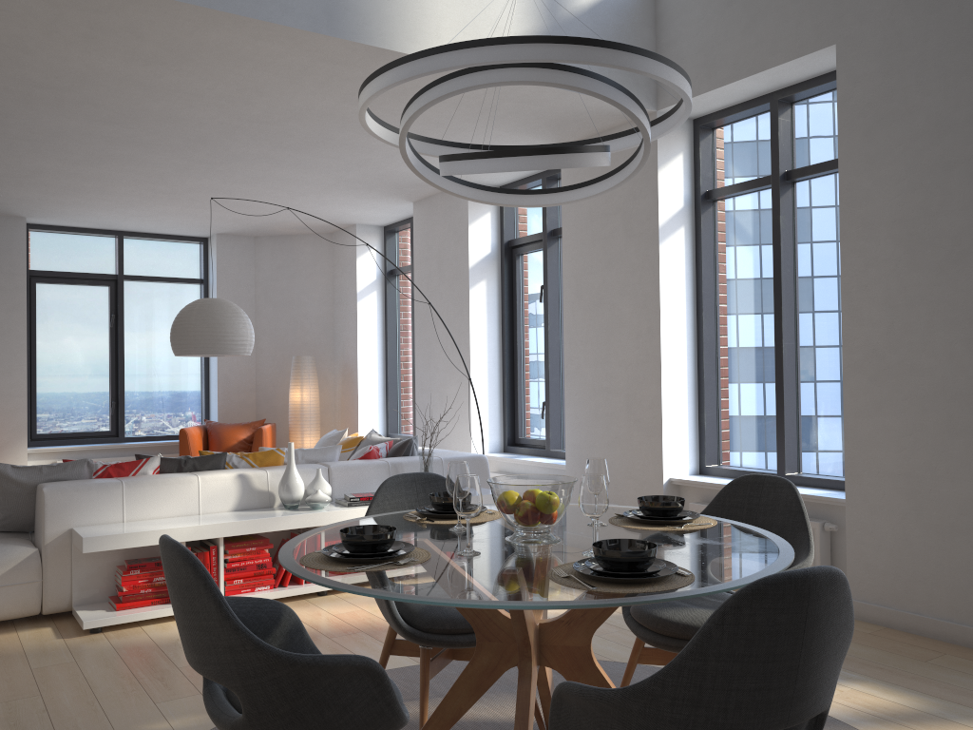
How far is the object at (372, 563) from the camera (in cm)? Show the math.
Opposite edges: (320, 562), (427, 557)
Actual size ≈ 29.5 cm
Apparent size = √((427 - 320)² + (562 - 557)²) = 107 px
Focal length ≈ 840 px
Distance from the camera = focal length × actual size / apparent size = 840 × 29.5 / 107 = 231.6 cm
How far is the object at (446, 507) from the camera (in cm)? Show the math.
Opposite edges: (415, 508), (486, 508)
Actual size ≈ 25.6 cm
Apparent size = 486 - 415 = 71 px
Distance from the camera = focal length × actual size / apparent size = 840 × 25.6 / 71 = 302.9 cm
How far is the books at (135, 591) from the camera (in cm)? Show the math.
Opposite edges: (116, 589), (168, 590)
Actual size ≈ 28.1 cm
Apparent size = √((168 - 116)² + (590 - 589)²) = 52 px
Distance from the camera = focal length × actual size / apparent size = 840 × 28.1 / 52 = 453.9 cm
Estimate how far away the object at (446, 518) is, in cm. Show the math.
Opposite edges: (403, 517), (501, 516)
Actual size ≈ 35.0 cm
Apparent size = √((501 - 403)² + (517 - 516)²) = 98 px
Distance from the camera = focal length × actual size / apparent size = 840 × 35.0 / 98 = 300.0 cm
